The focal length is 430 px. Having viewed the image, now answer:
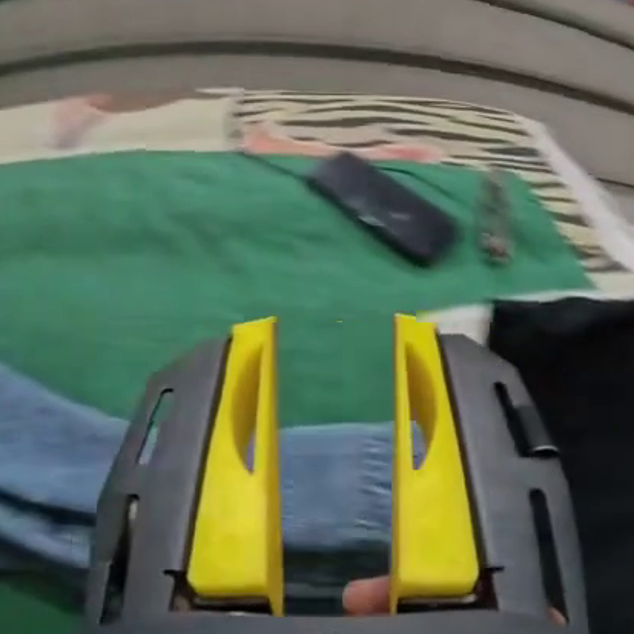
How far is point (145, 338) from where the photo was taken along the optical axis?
0.408 m

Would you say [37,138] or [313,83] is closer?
[37,138]

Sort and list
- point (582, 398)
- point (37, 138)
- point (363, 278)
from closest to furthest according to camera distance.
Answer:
point (582, 398) < point (363, 278) < point (37, 138)

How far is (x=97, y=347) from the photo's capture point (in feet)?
1.310

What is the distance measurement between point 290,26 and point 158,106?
634mm

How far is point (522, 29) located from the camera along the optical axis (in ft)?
3.524

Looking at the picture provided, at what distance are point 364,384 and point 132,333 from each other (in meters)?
0.235

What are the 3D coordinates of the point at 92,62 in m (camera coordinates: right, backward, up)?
(-0.714, -1.127, 0.803)

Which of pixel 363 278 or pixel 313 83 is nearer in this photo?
pixel 363 278

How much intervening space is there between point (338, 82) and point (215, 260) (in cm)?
102.7

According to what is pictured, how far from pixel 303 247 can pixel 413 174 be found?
22.5cm

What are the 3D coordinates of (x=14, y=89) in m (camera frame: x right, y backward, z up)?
(-1.030, -1.142, 0.770)

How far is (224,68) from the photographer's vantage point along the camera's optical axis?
119.2 cm

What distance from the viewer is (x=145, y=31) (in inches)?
42.61

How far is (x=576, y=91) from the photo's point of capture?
1.207 meters

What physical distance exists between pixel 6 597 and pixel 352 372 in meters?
0.362

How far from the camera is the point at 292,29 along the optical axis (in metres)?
1.113

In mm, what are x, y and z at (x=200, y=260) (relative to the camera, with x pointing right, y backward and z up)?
(-133, -477, 65)

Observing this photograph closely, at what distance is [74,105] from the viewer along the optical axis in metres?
0.739

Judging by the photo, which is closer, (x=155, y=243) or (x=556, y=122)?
(x=155, y=243)

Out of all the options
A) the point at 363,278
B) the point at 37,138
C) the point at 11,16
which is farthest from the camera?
the point at 11,16

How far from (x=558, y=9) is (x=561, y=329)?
1281 mm

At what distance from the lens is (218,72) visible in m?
1.201
